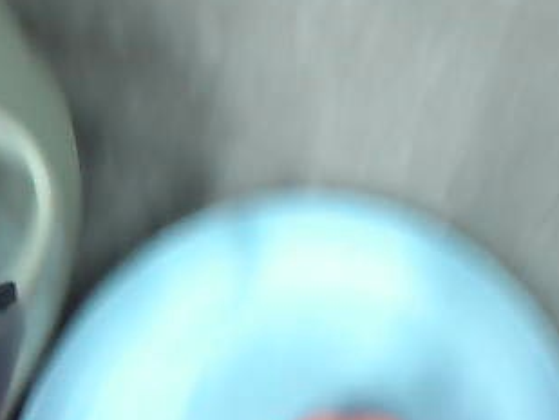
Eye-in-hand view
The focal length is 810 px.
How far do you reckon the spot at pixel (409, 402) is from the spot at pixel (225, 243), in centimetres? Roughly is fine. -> 9
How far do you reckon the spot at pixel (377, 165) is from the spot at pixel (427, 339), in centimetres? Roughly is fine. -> 8
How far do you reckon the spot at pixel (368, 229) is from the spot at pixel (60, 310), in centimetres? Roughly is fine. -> 12
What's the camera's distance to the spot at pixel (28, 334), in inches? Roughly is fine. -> 11
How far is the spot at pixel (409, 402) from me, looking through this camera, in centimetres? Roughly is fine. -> 31
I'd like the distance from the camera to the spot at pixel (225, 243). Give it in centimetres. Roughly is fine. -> 32
